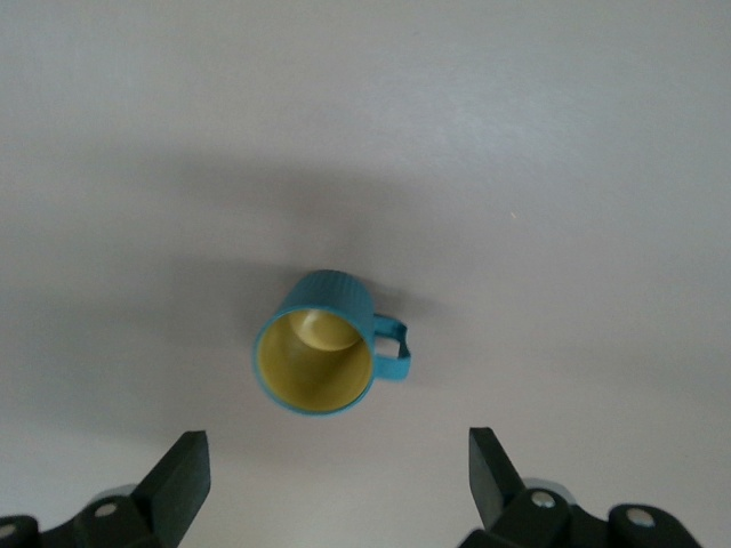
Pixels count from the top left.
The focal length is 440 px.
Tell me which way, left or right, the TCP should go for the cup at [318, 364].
It's left for the cup at [318, 364].

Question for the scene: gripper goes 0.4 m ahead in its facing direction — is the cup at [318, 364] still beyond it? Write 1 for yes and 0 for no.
0

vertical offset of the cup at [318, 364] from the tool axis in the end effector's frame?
It's 0.037 m down in the gripper's frame.

